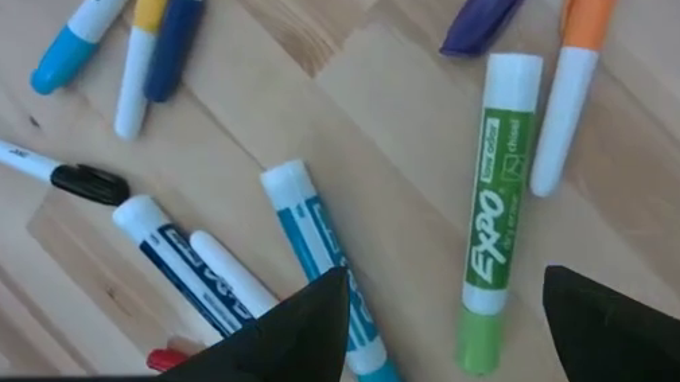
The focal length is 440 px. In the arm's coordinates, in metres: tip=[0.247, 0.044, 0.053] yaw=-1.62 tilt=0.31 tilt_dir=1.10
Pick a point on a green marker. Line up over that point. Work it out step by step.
Green marker: at (492, 230)
Spot straight below the gripper: (474, 227)
Offset right in the image ~ 0.006 m
Offset up in the image ~ -0.001 m
Image right, in the arm's axes = (cos(yaw), sin(yaw)) = (cos(-1.62), sin(-1.62)) = (-0.049, -0.999)
Image up, in the arm's axes = (-sin(yaw), cos(yaw)) = (0.999, -0.049)
Move = offset right * image right + offset up * image up = 0.006 * (-0.049, -0.999) + (-0.001) * (0.999, -0.049) = (-0.001, -0.006) m
New position = tip + move = (0.247, 0.044) + (-0.001, -0.006) = (0.246, 0.038) m
Length of the move = sqrt((-0.001)**2 + (-0.006)**2) = 0.006 m
Lined up before the move (within 0.02 m)? 0.006 < 0.02, so yes
